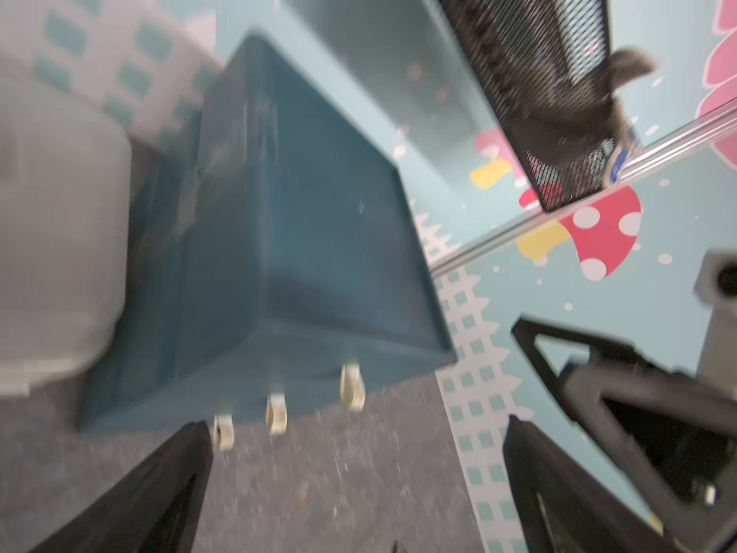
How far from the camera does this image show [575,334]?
0.231m

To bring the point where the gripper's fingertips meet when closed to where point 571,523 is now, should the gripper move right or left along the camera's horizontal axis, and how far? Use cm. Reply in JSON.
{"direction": "right", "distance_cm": 4.9}

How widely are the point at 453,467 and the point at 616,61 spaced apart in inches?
25.05

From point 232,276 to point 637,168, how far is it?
822mm

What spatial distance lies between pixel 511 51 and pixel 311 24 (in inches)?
9.04

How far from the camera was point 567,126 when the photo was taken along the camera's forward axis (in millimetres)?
309

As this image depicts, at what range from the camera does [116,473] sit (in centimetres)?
22.5

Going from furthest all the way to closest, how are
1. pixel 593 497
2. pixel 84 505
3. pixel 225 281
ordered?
pixel 84 505, pixel 225 281, pixel 593 497

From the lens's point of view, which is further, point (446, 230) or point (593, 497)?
point (446, 230)

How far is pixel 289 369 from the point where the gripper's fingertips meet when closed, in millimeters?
84

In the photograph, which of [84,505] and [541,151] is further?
[541,151]

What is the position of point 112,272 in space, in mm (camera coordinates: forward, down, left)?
(163, -2, 143)

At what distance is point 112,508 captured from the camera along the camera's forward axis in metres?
0.062

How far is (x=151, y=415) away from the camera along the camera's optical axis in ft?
0.657

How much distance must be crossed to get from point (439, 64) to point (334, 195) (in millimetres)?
331

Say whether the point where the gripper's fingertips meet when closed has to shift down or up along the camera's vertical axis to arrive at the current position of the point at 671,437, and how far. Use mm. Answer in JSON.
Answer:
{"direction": "down", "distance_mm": 23}

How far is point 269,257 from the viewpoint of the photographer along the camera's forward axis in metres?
0.128

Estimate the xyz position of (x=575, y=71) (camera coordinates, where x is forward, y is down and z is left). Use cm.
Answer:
(25.4, -15.5, -16.6)

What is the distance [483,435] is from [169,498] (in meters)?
0.758

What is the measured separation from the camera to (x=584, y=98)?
0.918 ft

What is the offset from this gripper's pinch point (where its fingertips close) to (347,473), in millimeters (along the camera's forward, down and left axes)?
(309, 191, 24)

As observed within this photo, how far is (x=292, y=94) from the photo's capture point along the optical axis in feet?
0.679

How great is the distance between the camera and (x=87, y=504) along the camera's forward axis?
20.8 cm

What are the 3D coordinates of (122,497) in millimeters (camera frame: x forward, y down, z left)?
(64, 44, 53)

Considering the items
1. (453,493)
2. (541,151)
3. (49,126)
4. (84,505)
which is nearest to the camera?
(49,126)

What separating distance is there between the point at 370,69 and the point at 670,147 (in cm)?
62.2

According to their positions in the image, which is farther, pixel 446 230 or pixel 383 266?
pixel 446 230
